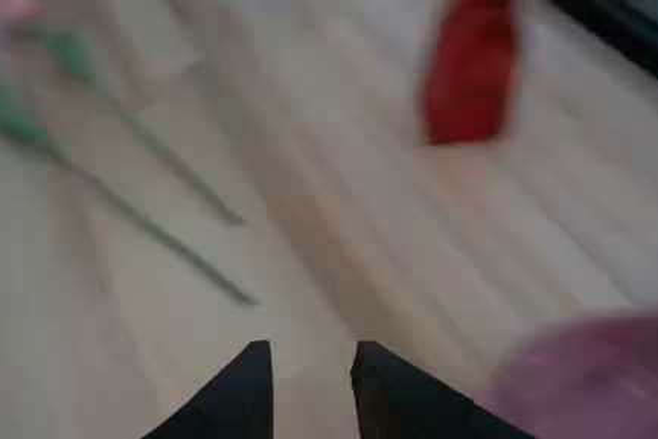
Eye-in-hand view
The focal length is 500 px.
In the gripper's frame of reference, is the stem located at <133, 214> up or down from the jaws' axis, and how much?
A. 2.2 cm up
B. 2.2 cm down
B
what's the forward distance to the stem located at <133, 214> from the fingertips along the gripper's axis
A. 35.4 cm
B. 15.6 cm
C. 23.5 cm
C
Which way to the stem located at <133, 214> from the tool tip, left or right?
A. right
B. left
B
